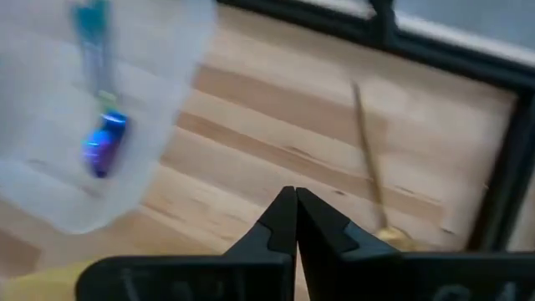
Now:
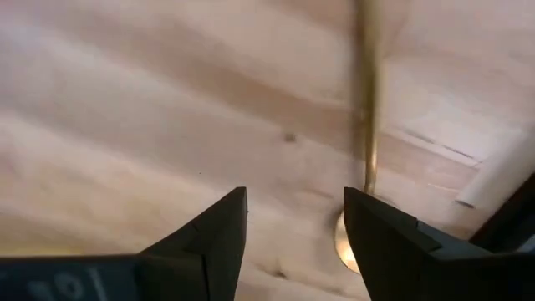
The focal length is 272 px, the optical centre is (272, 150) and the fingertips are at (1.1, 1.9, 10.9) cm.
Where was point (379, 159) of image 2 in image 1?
[387, 202]
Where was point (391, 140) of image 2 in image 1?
[389, 190]
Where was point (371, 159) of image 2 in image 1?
[383, 203]
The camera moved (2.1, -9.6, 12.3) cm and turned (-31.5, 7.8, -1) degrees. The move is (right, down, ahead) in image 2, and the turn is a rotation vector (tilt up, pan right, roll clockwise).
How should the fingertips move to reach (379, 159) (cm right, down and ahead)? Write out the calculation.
Same point in image 1: (387, 202)
Lens distortion: small
Without the rotation = (387, 202) rotated by (31.5, -7.8, 1) degrees = (349, 50)
Disparity in y = 50 - 159 = -109 px
Pixels from centre = 50 - 150 = -100 px
Depth = (focal length * move down - pixels from centre * move ahead) / disparity = (272 * (-9.6) - (-100) * 12.3) / (-109) = (-2611.2 - (-1230)) / (-109) = -1381.2 / (-109) = 12.7 cm
Right of the camera = (x - centre x) * depth / focal length = (379 - 272) * 12.7 / 272 = 5.0 cm
Down from the camera = (y - centre y) * depth / focal length = (159 - 150) * 12.7 / 272 = 0.4 cm
From the fingertips = (right, down, depth) - fingertips = (5.0, 0.4, 12.7) - (1.1, 1.9, 10.9) = (3.9, -1.5, 1.8) cm
Between the fingers? no
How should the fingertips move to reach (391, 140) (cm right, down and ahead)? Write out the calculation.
Same point in image 1: (389, 190)
Lens distortion: small
Without the rotation = (389, 190) rotated by (31.5, -7.8, 1) degrees = (354, 37)
Disparity in y = 37 - 140 = -103 px
Pixels from centre = 37 - 150 = -113 px
Depth = (focal length * move down - pixels from centre * move ahead) / disparity = (272 * (-9.6) - (-113) * 12.3) / (-103) = (-2611.2 - (-1389.9)) / (-103) = -1221.3 / (-103) = 11.9 cm
Right of the camera = (x - centre x) * depth / focal length = (391 - 272) * 11.9 / 272 = 5.2 cm
Down from the camera = (y - centre y) * depth / focal length = (140 - 150) * 11.9 / 272 = -0.4 cm
From the fingertips = (right, down, depth) - fingertips = (5.2, -0.4, 11.9) - (1.1, 1.9, 10.9) = (4.1, -2.3, 1.0) cm
Between the fingers? no
